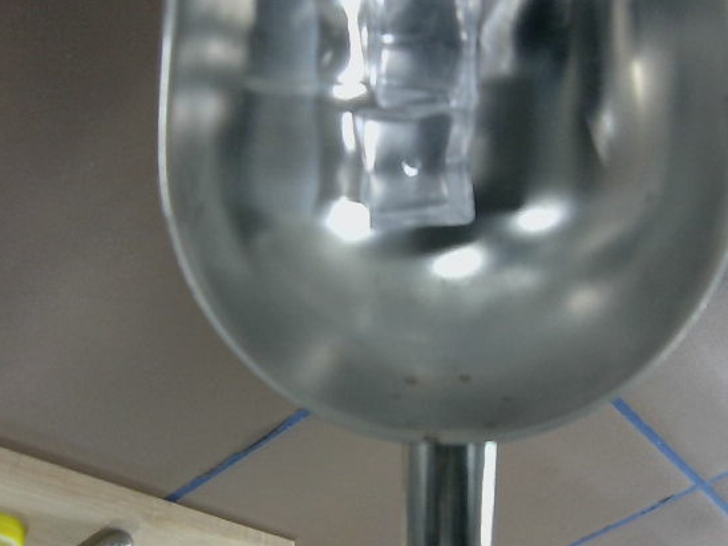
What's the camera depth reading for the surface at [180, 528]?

20.9 inches

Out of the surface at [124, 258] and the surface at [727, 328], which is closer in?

the surface at [124, 258]

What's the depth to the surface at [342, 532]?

23.5 inches

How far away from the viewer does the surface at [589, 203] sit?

5.4 inches

